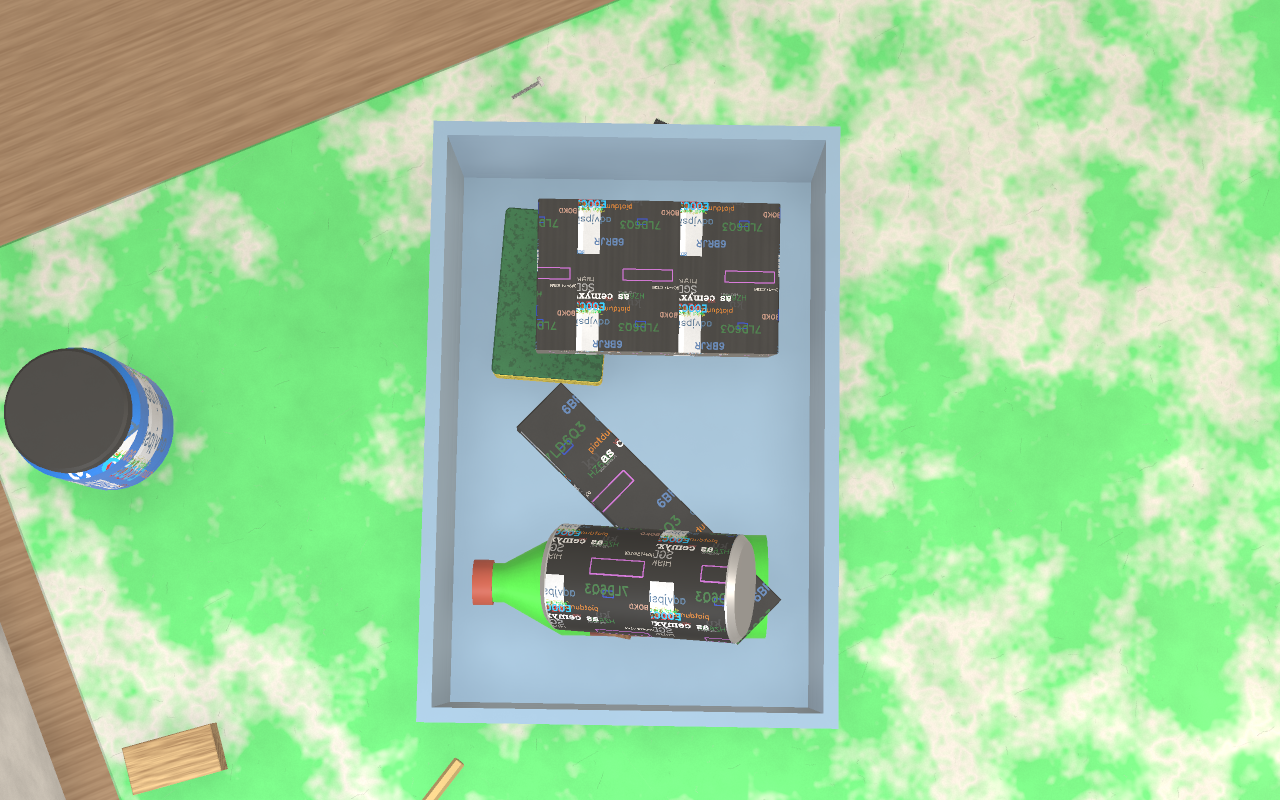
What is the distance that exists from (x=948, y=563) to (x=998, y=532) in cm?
4.1

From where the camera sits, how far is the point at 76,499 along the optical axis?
135.5 centimetres

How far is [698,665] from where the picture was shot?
1337 millimetres

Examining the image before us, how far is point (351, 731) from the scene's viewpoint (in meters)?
1.33

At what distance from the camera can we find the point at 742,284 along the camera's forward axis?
1.28m

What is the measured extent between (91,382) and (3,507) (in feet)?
3.15

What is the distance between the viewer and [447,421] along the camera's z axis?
128.9cm

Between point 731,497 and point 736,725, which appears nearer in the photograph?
point 736,725

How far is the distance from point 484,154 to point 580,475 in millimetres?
234

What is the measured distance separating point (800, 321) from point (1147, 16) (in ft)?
1.08

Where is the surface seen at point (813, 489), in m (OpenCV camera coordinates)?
(0.116, 0.060, 1.316)

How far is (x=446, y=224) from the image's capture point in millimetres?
1265

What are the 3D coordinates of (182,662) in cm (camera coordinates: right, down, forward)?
(-31.1, 17.8, 134.1)

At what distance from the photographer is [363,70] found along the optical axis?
2193 millimetres

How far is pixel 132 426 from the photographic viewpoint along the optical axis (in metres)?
1.26

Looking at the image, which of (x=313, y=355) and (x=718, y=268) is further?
(x=313, y=355)
